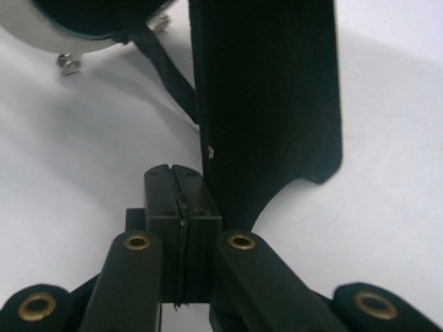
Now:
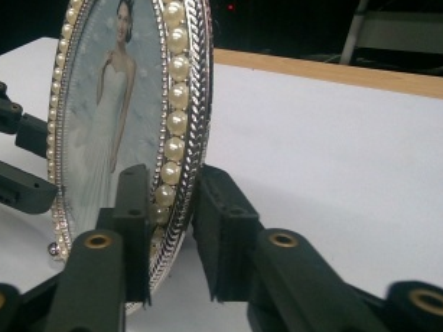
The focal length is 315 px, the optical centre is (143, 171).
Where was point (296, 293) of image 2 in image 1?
on the gripper
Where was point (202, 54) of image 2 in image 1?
out of view
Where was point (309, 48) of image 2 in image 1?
out of view
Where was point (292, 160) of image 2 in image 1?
[394, 23]
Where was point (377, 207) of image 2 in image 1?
out of view
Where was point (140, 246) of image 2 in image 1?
on the gripper
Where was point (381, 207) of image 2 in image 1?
out of view
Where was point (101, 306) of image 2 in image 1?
on the gripper
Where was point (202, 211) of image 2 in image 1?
on the gripper
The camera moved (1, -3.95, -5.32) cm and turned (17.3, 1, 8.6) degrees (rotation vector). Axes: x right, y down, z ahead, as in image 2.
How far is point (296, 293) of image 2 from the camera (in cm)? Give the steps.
Same point in image 1: it moves with the camera, so can't triangulate
Estimated depth ≈ 5.4 cm
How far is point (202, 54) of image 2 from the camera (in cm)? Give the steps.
Same point in image 1: out of view, so can't triangulate
Estimated depth ≈ 8.6 cm
